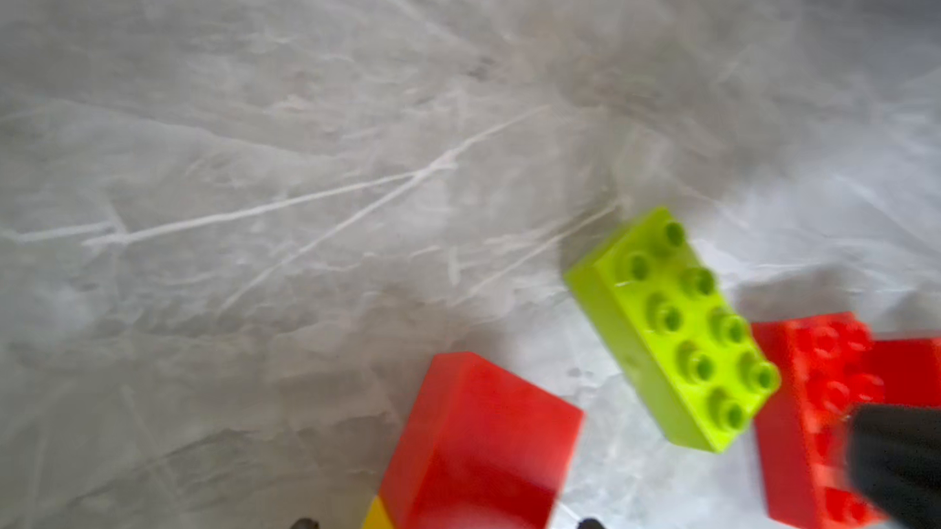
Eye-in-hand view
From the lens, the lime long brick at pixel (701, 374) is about 12.6 centimetres away.
